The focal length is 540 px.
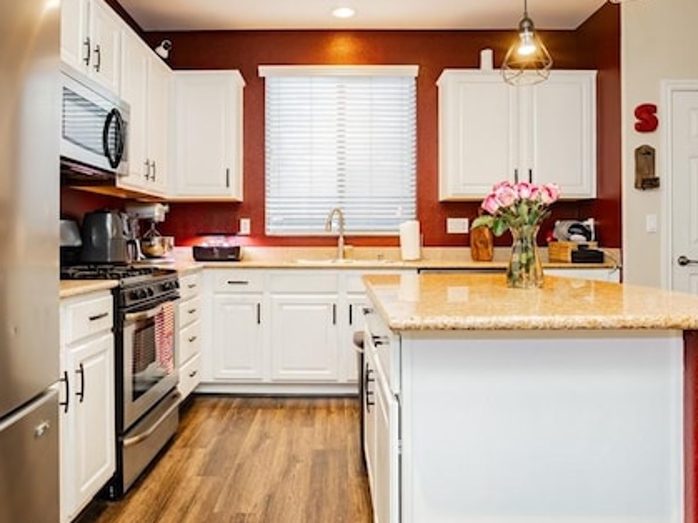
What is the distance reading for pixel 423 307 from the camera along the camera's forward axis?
1504mm

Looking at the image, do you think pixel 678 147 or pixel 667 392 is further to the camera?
pixel 678 147

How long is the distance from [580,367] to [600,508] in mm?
363

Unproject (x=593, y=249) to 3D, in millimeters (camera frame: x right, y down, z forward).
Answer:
(1744, -98, 3980)

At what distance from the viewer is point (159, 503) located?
227 cm

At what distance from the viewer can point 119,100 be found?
2703mm

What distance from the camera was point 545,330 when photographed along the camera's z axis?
4.44 feet

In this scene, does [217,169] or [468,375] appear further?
[217,169]

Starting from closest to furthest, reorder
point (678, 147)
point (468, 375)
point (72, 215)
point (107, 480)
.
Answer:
point (468, 375) → point (107, 480) → point (72, 215) → point (678, 147)

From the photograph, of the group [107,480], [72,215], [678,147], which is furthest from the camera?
[678,147]

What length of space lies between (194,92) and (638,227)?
326 cm

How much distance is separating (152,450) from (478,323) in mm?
1930

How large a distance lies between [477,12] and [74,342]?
11.2 ft

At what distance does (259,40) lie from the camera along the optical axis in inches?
164

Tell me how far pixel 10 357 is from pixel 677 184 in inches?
156

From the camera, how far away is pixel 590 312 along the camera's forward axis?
4.52 ft

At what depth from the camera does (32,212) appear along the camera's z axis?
1.21 meters

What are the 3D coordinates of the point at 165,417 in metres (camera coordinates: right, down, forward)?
(-0.93, 0.78, 2.75)

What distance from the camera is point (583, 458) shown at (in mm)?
1452

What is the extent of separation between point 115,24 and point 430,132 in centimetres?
240

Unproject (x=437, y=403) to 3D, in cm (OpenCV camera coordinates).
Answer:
(22, 36, 143)

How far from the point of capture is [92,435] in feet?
6.73
